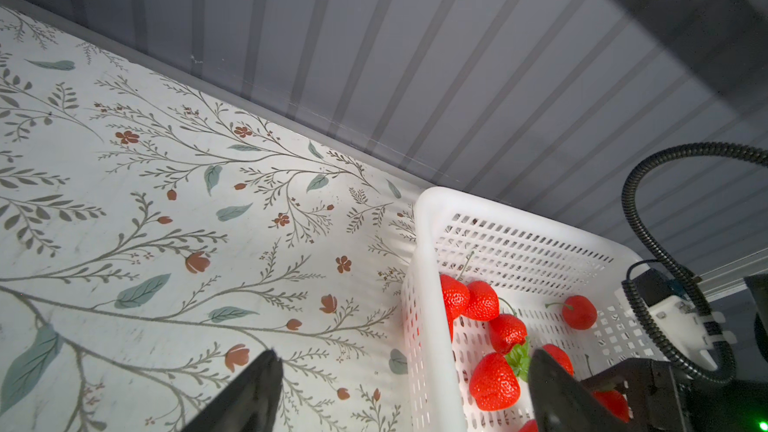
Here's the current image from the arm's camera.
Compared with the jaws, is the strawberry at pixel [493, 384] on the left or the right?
It's right for the strawberry at pixel [493, 384].
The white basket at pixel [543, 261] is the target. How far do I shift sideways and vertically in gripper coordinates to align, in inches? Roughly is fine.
Shift 6 inches right and 5 inches down.
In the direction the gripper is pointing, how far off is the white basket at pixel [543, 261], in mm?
203 millimeters or so.
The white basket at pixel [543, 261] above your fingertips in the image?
Yes.
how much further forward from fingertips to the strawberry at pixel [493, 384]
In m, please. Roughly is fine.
0.09 meters.
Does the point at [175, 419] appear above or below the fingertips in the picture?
The point at [175, 419] appears below the fingertips in the picture.
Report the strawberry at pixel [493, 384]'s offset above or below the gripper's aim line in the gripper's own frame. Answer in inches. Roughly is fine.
Move 6 inches down.
